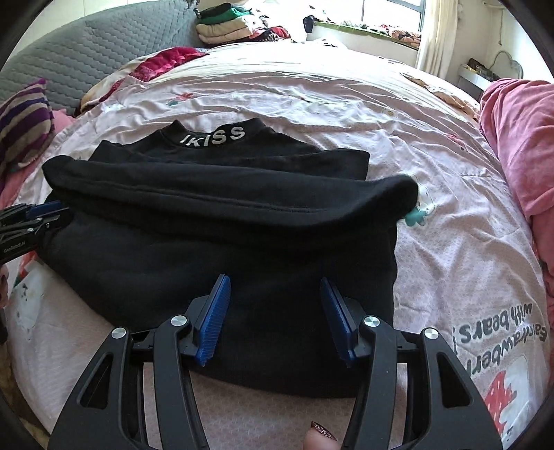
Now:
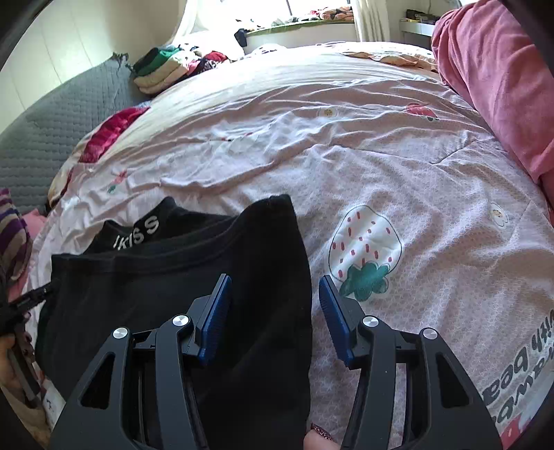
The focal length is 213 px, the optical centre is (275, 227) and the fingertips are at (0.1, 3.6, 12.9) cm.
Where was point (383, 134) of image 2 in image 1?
[427, 143]
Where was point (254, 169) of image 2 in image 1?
[335, 126]
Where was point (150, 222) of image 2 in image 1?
[236, 131]
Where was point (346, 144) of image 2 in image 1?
[402, 138]
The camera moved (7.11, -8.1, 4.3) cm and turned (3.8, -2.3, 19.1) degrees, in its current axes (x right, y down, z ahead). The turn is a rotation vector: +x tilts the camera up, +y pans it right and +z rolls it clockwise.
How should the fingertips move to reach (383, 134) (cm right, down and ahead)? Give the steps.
Match in image 1: (427, 143)
Lens distortion: too large to triangulate
Estimated depth ≈ 22.1 cm
Right of the camera ≈ 13.3 cm
Down from the camera ≈ -11.5 cm
From the fingertips = (right, down, depth) − fingertips = (13.3, -11.5, 22.1) − (0.1, 3.6, 12.9) = (13.2, -15.1, 9.2) cm
Is that point where the fingertips would close? no
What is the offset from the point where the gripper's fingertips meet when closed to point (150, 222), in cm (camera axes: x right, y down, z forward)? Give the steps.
Match in image 1: (236, 131)
Lens distortion: too large to triangulate
Estimated depth ≈ 22.0 cm
Right of the camera ≈ -14.7 cm
Down from the camera ≈ -0.6 cm
From the fingertips = (right, down, depth) − fingertips = (-14.7, -0.6, 22.0) − (0.1, 3.6, 12.9) = (-14.8, -4.2, 9.1) cm
Is that point where the fingertips would close? no
